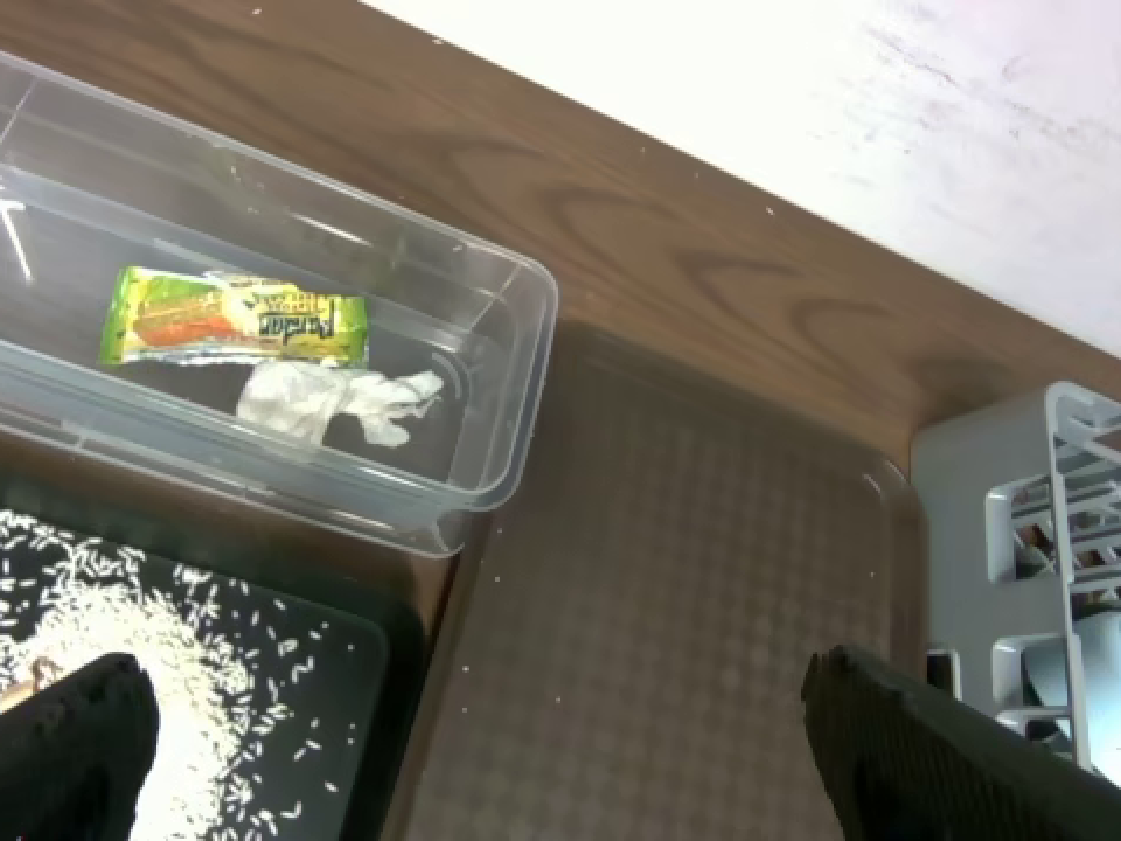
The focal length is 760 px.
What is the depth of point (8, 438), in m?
0.370
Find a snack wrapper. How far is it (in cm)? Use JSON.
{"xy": [227, 316], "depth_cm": 41.1}
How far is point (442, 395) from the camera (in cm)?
44.3
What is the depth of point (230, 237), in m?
0.407
